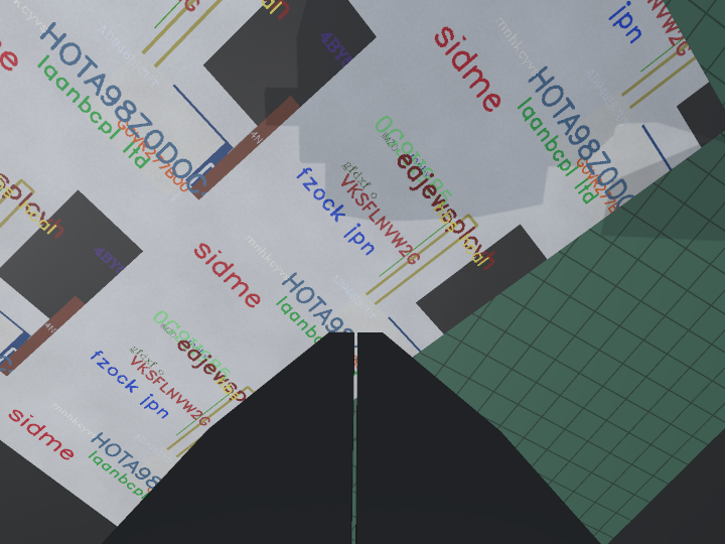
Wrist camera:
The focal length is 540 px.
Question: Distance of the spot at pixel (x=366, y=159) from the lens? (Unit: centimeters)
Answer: It's roughly 18.6 centimeters from the lens.

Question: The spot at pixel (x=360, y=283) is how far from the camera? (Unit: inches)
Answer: The camera is 8.0 inches from the spot at pixel (x=360, y=283).

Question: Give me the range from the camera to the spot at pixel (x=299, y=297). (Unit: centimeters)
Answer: Estimated at 20.5 centimeters.

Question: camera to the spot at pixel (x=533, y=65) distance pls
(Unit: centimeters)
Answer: Somewhere near 17.5 centimeters.

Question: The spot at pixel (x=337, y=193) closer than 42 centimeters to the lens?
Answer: yes

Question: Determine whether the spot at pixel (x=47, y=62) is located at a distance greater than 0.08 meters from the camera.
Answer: yes

